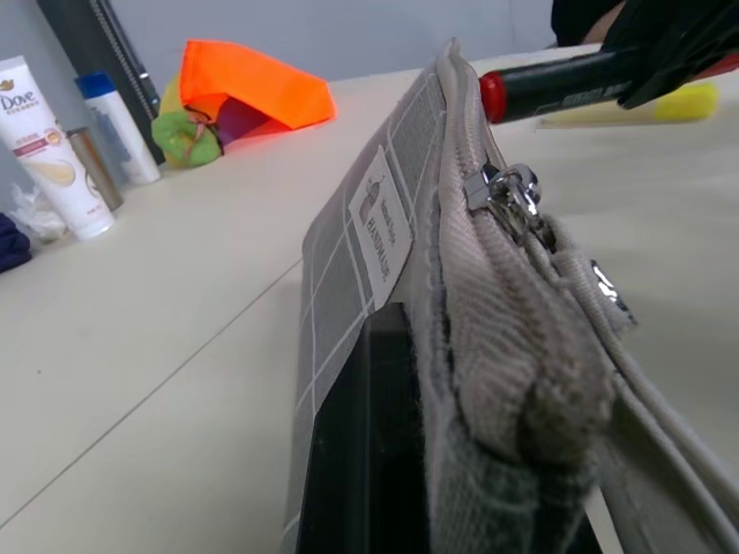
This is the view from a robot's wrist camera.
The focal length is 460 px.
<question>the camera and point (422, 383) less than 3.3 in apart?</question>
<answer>yep</answer>
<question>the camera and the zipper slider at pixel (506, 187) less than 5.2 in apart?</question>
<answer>yep</answer>
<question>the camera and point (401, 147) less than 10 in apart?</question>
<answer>yep</answer>
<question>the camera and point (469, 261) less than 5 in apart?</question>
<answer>yep</answer>
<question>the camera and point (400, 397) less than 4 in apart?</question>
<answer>yep</answer>
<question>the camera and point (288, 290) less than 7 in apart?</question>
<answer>nope</answer>
